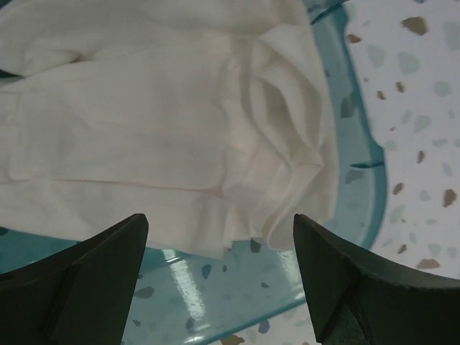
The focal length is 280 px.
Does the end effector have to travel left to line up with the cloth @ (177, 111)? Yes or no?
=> yes
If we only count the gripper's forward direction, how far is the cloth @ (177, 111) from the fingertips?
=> roughly 10.9 centimetres
